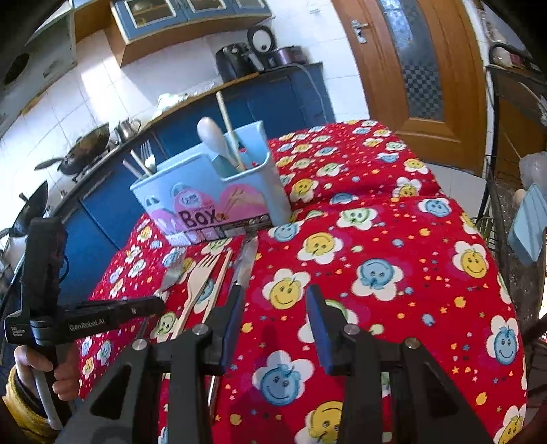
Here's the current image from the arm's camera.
Query: Find the distance between the surface at (379, 156) and the surface at (284, 400).
1: 17.7 cm
2: 96.9 cm
3: 31.2 cm
4: 55.0 cm
Result: 3
Query: Depth to the surface at (284, 400), please.
1: 5.1 cm
2: 10.1 cm
Result: 2
Query: checking depth order, the surface at (335, 104) or the surface at (282, 317) nearer the camera?
1: the surface at (282, 317)
2: the surface at (335, 104)
Result: 1
